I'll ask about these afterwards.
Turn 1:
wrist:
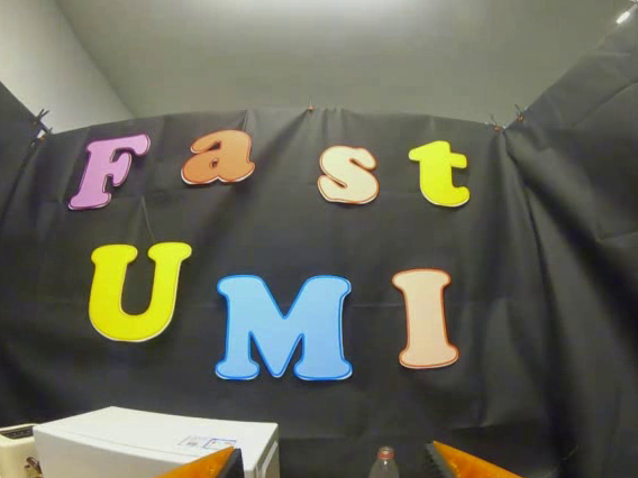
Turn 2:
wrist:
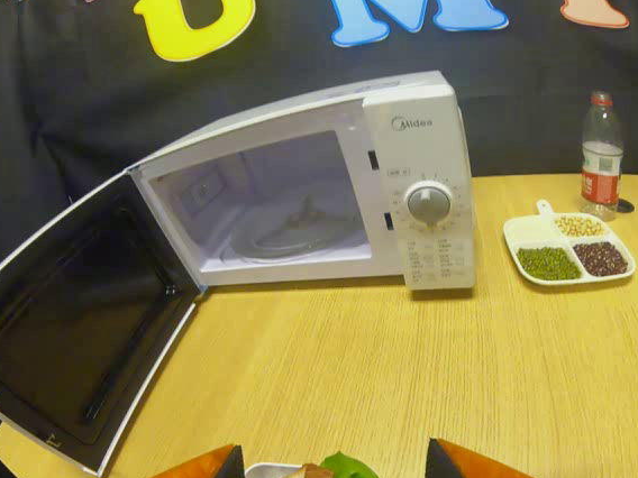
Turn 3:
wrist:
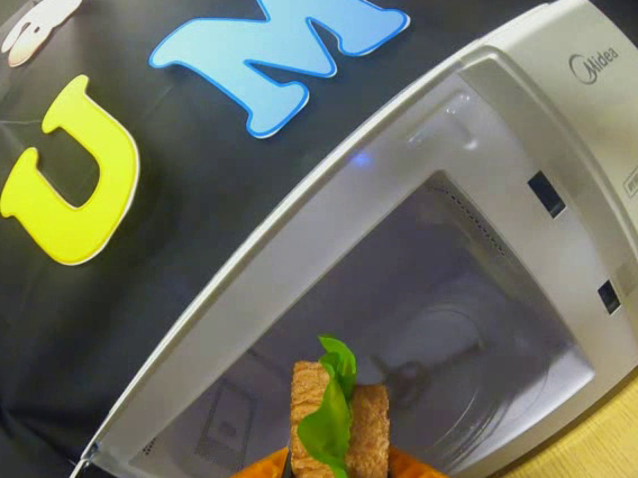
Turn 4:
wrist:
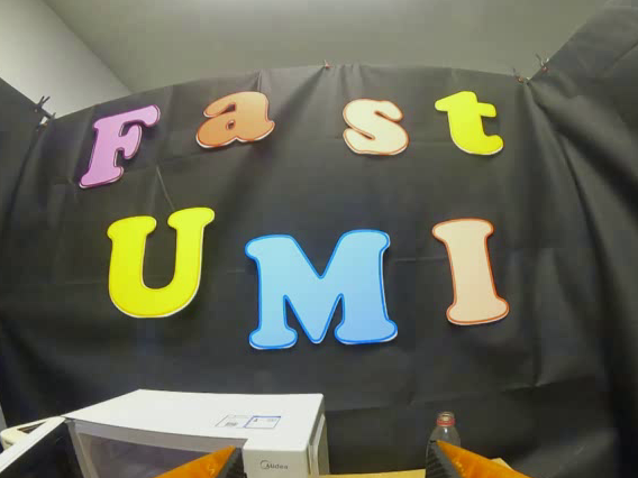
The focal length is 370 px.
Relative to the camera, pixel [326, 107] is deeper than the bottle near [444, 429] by 0.53 m.
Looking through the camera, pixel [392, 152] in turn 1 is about 1.16 m away.
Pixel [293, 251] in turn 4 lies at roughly 0.87 m from the camera.
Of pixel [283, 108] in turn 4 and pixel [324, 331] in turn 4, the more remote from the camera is pixel [283, 108] in turn 4.
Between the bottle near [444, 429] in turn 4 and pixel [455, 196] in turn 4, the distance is 0.66 m.
